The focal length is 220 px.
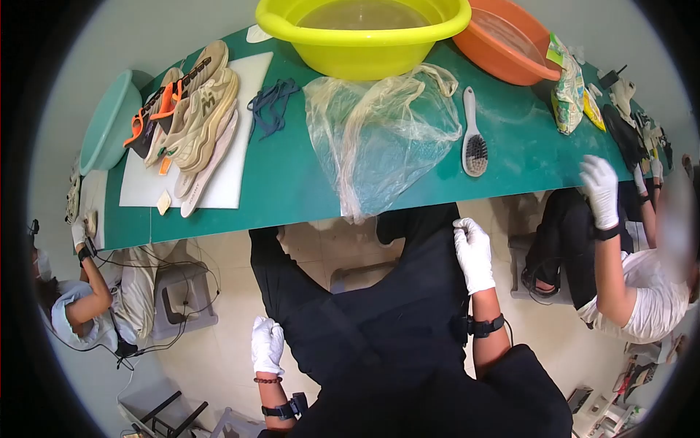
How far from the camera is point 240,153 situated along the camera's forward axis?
35.4cm

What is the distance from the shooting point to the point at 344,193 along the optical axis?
356 mm

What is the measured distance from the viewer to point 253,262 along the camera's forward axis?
1.941 feet

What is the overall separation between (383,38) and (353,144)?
18.8 cm

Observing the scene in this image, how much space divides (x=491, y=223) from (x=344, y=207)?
1.007m

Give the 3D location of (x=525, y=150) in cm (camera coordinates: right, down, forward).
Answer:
(33.7, -14.0, 37.5)

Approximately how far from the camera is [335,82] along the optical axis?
0.366m

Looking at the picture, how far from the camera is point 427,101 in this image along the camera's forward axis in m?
0.380

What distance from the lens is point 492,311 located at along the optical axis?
352 millimetres

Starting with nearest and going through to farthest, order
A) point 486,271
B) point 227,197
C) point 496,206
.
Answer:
point 227,197 → point 486,271 → point 496,206

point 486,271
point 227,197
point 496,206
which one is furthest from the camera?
point 496,206

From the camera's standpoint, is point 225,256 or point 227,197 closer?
point 227,197

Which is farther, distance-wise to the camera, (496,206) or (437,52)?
(496,206)

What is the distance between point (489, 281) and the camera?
37.7 centimetres

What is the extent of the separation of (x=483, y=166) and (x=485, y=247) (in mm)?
155

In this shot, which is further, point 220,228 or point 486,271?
point 486,271

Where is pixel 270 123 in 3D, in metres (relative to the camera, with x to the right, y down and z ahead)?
(-0.182, -0.175, 0.365)

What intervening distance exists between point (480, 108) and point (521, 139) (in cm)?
11.5

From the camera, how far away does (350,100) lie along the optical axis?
1.224 ft

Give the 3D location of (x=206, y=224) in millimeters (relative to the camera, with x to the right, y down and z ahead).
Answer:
(-310, 15, 346)

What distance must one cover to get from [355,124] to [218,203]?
0.949 ft

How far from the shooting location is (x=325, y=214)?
356mm

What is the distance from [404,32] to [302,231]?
972 millimetres
